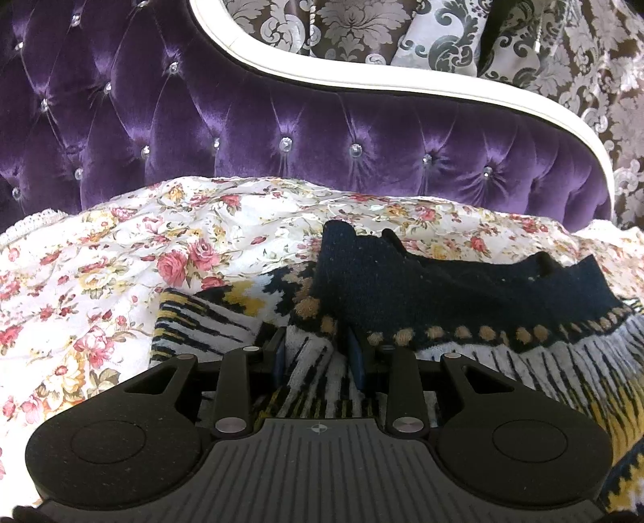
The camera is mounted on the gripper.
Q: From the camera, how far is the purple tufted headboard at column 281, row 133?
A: approximately 0.335 m
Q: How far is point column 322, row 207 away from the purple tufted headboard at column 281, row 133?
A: approximately 0.134 m
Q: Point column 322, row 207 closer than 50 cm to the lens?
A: yes
